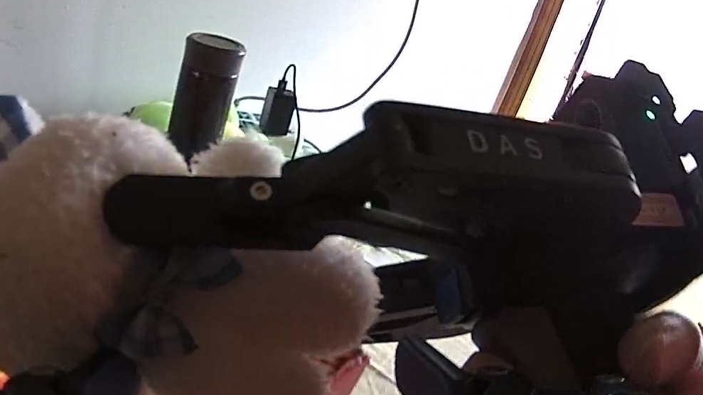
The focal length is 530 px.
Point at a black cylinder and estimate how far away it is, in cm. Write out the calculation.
Location: (212, 61)
Edge pixels: (175, 90), (231, 104)
Size in pixels = √((231 − 175)² + (104 − 90)²) = 58 px
True size ≈ 5.6 cm
Depth = focal length × true size ÷ size in pixels = 530 × 5.6 ÷ 58 = 51.2 cm
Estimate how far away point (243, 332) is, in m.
0.121
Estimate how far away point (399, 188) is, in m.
0.098
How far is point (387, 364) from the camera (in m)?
0.469
